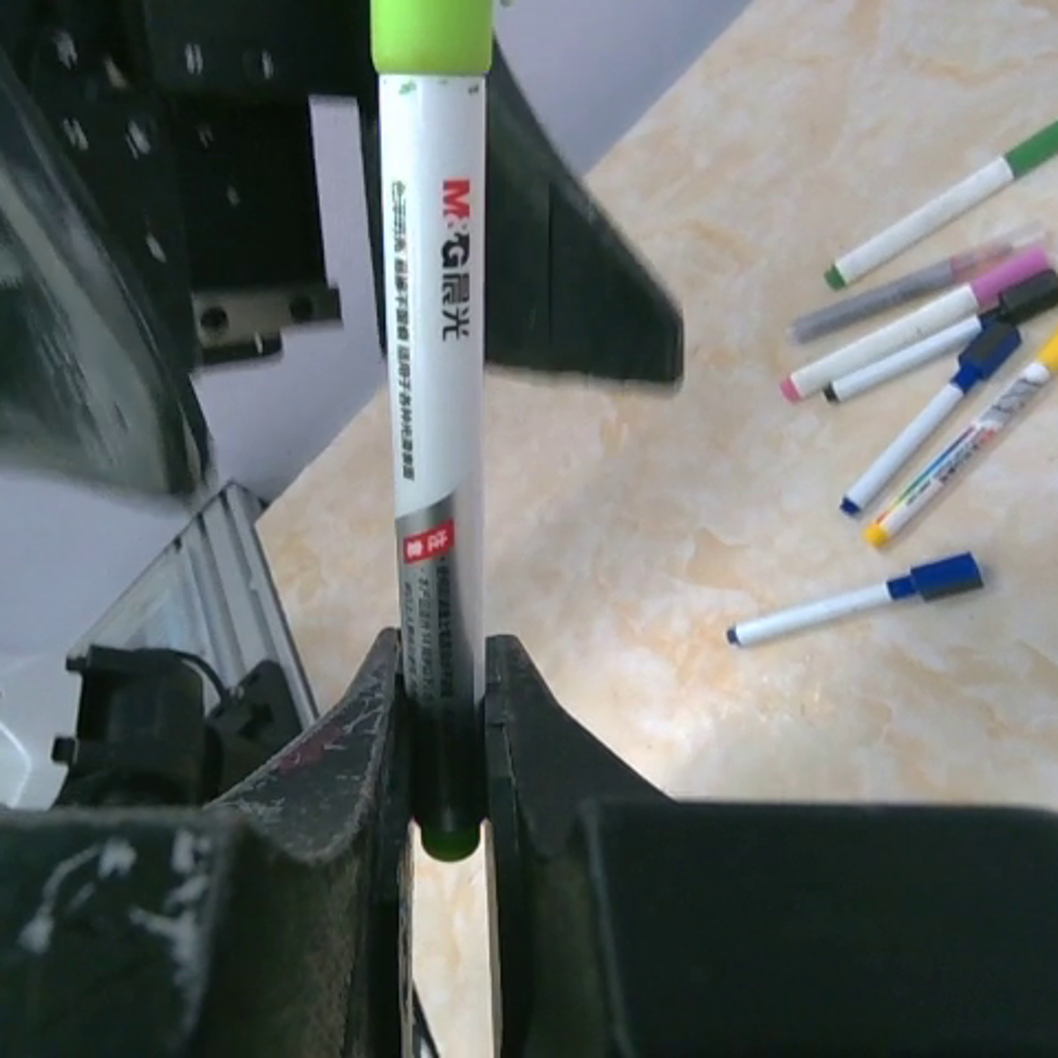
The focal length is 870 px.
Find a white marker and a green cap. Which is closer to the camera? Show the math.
White marker: pixel (955, 574), depth ≈ 33.5 cm
Green cap: pixel (417, 34), depth ≈ 7.6 cm
Comparison: 7.6 < 33.5
Closer to the camera: green cap
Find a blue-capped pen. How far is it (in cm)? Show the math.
Location: (999, 340)
Edges: (843, 512), (1011, 325)
Apparent span = √((1011 - 843)² + (512 - 325)²) = 251 px
Actual span ≈ 10.5 cm
Distance = focal length · actual span / apparent span = 870 · 10.5 / 251 = 36.4 cm
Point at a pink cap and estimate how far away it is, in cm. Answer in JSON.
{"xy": [1028, 263], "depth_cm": 37.6}
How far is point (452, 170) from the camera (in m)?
0.080
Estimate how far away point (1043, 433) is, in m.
0.350
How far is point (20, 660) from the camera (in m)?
0.416
